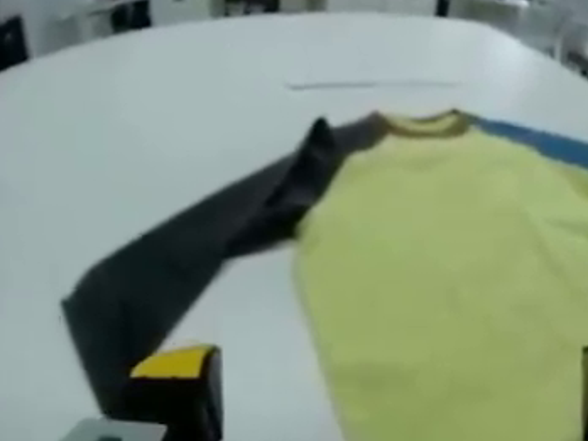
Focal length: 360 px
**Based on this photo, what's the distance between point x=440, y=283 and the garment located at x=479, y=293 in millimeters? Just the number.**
29

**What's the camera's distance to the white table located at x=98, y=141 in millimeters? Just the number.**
421

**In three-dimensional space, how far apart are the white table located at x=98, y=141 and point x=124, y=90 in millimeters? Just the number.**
176

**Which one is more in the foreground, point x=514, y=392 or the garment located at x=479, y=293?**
point x=514, y=392

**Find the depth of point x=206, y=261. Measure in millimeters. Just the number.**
265

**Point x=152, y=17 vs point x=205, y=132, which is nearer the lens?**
point x=205, y=132

